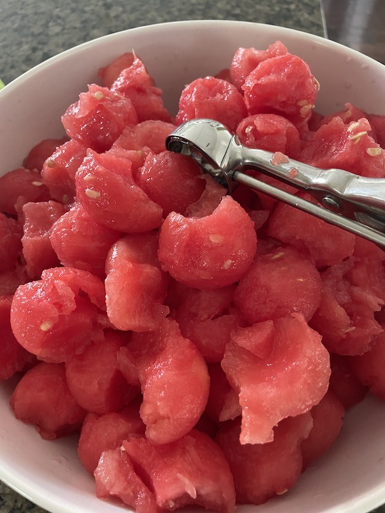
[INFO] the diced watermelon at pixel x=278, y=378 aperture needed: 38 mm
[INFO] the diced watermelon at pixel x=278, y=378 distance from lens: 259 mm
